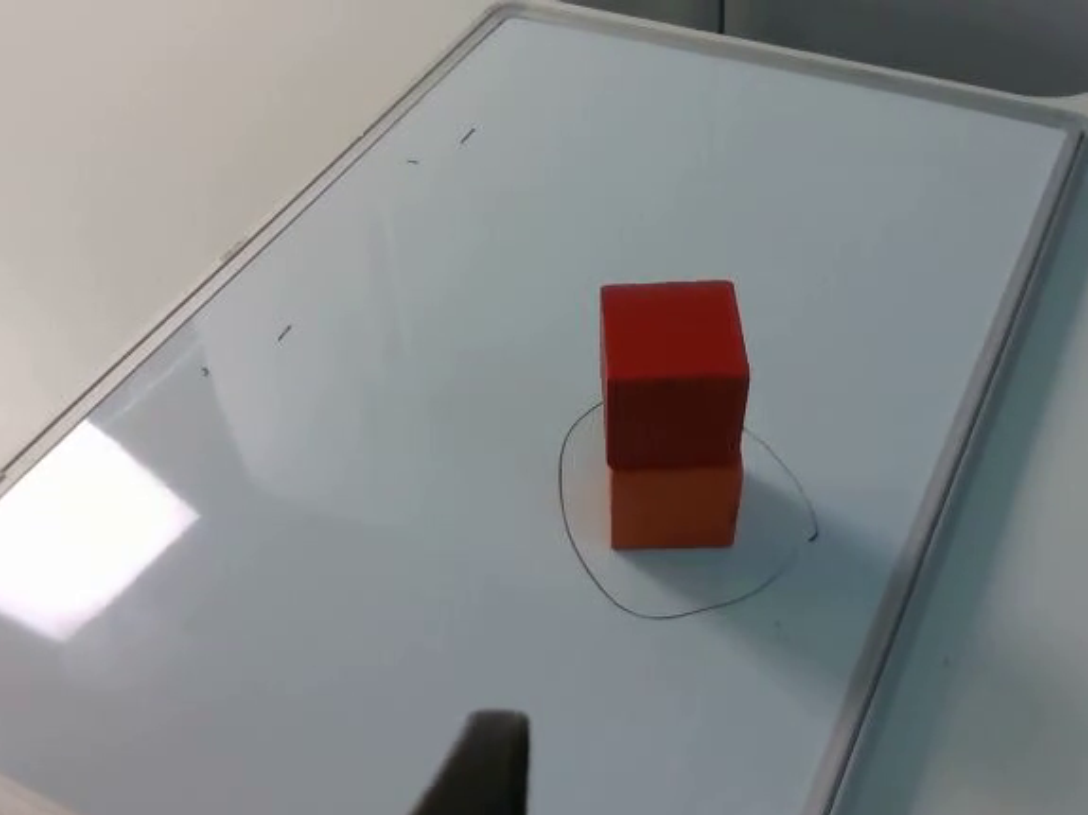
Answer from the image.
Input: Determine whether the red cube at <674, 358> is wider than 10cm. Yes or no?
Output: No.
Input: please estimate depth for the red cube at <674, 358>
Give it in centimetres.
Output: 40.2cm.
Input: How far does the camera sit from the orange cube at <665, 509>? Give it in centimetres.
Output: 45.0cm.
